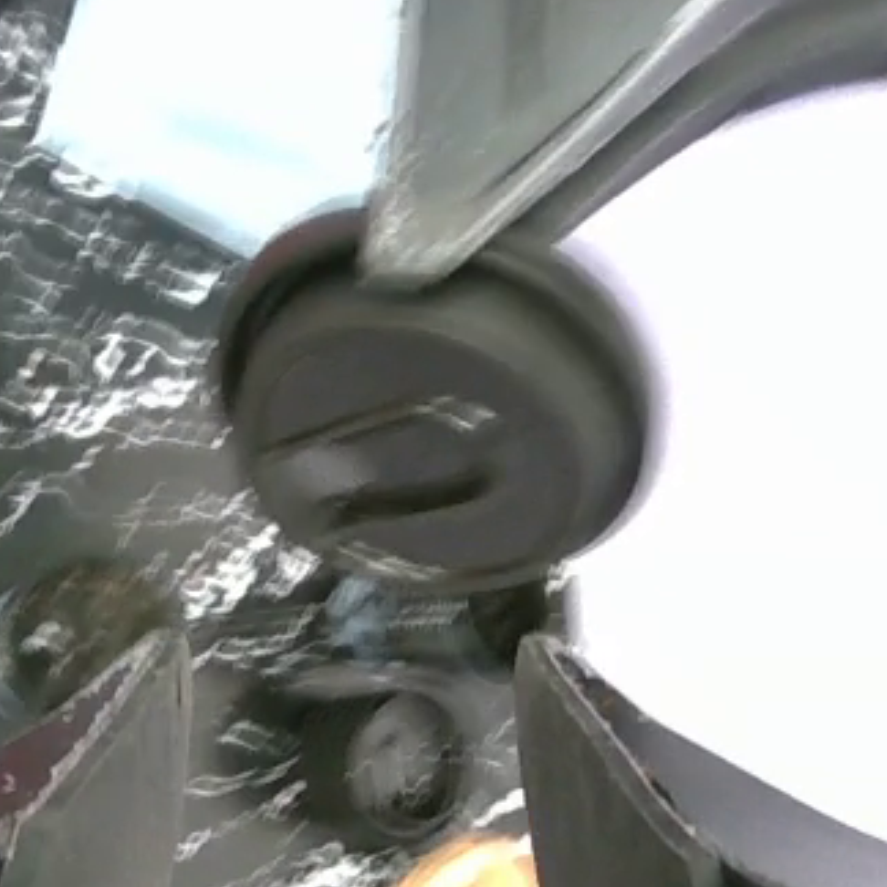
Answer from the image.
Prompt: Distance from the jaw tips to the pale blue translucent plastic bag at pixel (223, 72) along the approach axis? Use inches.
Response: About 16.5 inches.

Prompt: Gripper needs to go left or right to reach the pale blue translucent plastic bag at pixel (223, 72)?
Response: Left.

